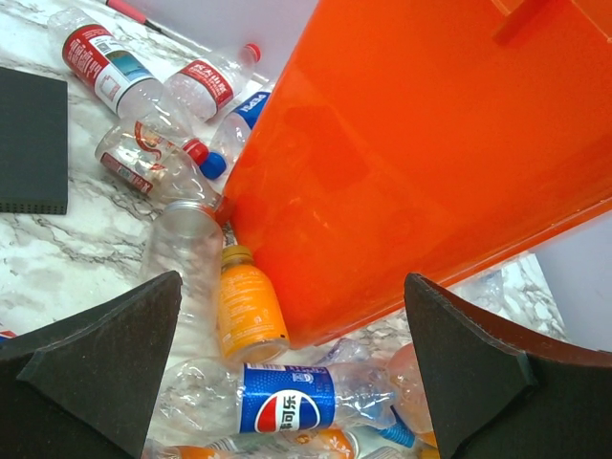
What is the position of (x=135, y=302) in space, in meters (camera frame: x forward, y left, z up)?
(0.110, 0.051, -0.020)

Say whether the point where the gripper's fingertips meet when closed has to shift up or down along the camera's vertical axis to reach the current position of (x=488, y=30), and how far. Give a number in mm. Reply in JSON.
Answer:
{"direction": "up", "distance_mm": 136}

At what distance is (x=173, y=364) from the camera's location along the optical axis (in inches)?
13.32

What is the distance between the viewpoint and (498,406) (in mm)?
77

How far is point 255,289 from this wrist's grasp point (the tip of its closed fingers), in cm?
21.9

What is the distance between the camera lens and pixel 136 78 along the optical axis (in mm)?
415

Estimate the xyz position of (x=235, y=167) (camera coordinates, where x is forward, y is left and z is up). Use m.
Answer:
(0.438, 0.086, 0.078)

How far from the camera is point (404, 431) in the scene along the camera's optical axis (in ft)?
1.246

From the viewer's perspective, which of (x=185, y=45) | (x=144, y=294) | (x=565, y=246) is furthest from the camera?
(x=565, y=246)

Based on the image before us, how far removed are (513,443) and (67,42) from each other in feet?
1.727

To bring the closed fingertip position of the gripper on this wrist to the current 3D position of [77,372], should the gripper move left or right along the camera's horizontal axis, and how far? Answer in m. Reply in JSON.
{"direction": "left", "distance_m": 0.045}

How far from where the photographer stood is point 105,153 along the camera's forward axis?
369 mm

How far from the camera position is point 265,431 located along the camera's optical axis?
11.71 inches

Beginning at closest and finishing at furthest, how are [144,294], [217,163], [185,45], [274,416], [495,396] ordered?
1. [495,396]
2. [144,294]
3. [274,416]
4. [217,163]
5. [185,45]

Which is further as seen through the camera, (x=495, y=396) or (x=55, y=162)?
(x=55, y=162)

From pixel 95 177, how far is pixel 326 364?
0.310 meters

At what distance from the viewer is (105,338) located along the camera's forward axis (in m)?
0.094

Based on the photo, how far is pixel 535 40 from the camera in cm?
19.9

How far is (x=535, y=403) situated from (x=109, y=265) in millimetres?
372

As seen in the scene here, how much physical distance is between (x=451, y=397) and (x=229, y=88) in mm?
512

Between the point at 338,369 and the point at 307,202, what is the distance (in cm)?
15.3

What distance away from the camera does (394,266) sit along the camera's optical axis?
27.6 centimetres

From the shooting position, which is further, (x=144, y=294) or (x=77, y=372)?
(x=144, y=294)

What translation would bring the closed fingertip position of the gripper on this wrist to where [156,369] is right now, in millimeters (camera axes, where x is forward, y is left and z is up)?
(-24, 45, -27)

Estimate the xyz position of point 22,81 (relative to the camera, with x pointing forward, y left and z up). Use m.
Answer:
(0.379, 0.293, 0.156)

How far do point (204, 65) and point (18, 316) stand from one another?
374 mm

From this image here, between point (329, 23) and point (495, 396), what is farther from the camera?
point (329, 23)
